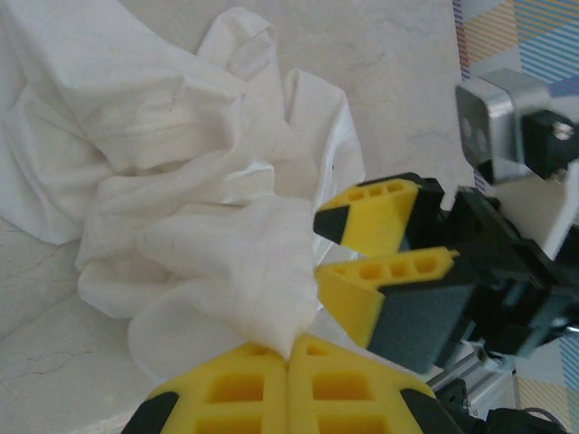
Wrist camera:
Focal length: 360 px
1. depth of pixel (462, 73)
70.7 centimetres from the camera.
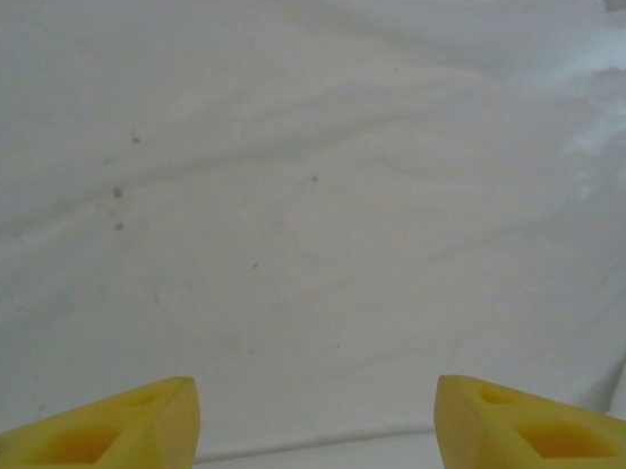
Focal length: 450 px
2. depth of pixel (346, 312)
21.3 centimetres from the camera.
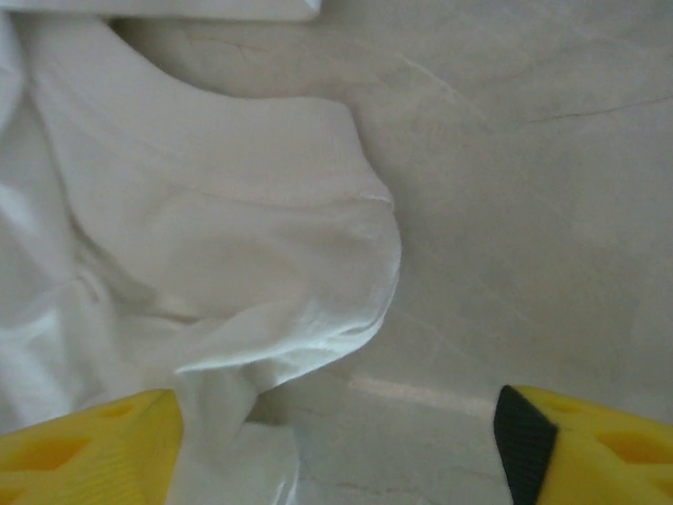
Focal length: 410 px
3. depth of pixel (263, 367)
13.1 centimetres from the camera.
